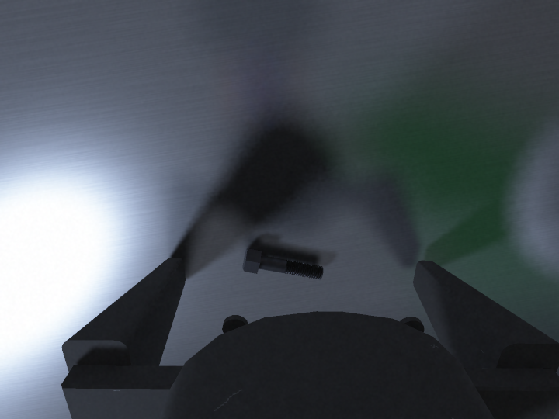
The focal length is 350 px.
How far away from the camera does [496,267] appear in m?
0.134

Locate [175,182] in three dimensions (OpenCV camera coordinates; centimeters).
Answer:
(-3.3, -0.8, 11.1)

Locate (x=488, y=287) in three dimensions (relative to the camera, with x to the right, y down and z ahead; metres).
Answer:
(0.082, 0.031, 0.138)

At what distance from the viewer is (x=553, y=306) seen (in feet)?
0.476

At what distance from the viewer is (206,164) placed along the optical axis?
0.108 m

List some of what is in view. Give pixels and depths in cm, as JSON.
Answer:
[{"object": "bolt", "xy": [279, 265], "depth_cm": 12.0}]

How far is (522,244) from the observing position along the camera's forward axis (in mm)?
129

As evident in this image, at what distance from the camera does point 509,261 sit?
13.3cm

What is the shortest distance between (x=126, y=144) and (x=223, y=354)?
73mm

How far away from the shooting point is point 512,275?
13.6cm

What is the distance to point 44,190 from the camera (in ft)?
0.359

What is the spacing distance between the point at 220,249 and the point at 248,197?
0.89 inches

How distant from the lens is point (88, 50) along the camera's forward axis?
92 mm
